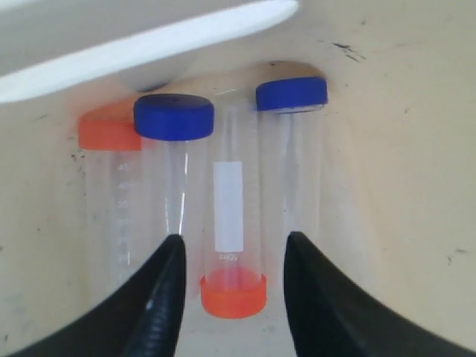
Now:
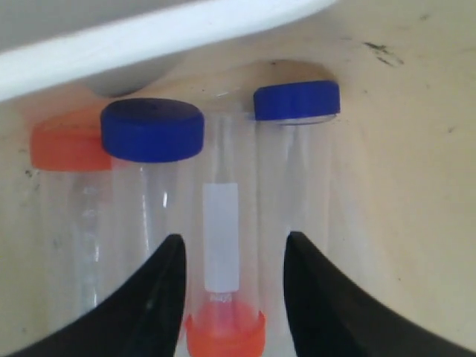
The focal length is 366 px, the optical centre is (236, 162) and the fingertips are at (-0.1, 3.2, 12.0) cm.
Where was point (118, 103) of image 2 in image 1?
[147, 96]
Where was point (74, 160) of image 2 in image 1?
[112, 141]
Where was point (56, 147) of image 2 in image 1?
[97, 132]
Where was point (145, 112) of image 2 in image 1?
[168, 103]
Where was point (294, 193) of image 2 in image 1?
[290, 172]
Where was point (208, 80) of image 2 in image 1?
[219, 79]
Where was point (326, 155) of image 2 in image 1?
[319, 140]
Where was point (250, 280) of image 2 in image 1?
[253, 247]
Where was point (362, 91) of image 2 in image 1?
[344, 85]
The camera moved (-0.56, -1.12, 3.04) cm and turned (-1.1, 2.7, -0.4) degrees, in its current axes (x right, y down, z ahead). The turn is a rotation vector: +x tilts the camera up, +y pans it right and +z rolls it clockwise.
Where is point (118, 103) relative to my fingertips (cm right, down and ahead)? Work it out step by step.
Match in image 1: (147, 96)
Lens distortion: small, but there's too little parallax to triangulate reliably
Estimated depth ≈ 12.4 cm
Right of the camera = (x − centre x) × depth ÷ focal length = (118 − 236) × 12.4 ÷ 366 = -4.0 cm
Down from the camera = (y − centre y) × depth ÷ focal length = (103 − 162) × 12.4 ÷ 366 = -2.0 cm
From the fingertips = (right, down, depth) − fingertips = (-4.0, -2.0, 12.4) − (-0.1, 3.2, 12.0) = (-3.9, -5.2, 0.4) cm
Between the fingers? no
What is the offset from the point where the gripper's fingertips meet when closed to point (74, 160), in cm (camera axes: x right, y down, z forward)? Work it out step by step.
Match in image 1: (112, 141)
Lens distortion: small
Without the rotation = (112, 141) rotated by (1.1, -2.7, 0.4) degrees = (92, 133)
Shift in y = 133 − 160 = -27 px
Pixels from centre = 133 − 162 = -29 px
Depth = (focal length × move down − pixels from centre × move ahead) ÷ shift = (366 × (-1.12) − (-29) × 3.04) ÷ (-27) = (-409.92 − (-88.16)) ÷ (-27) = -321.76 ÷ (-27) = 11.9 cm
Right of the camera = (x − centre x) × depth ÷ focal length = (74 − 236) × 11.9 ÷ 366 = -5.3 cm
Down from the camera = (y − centre y) × depth ÷ focal length = (160 − 162) × 11.9 ÷ 366 = -0.1 cm
From the fingertips = (right, down, depth) − fingertips = (-5.3, -0.1, 11.9) − (-0.1, 3.2, 12.0) = (-5.2, -3.3, -0.1) cm
Between the fingers? no
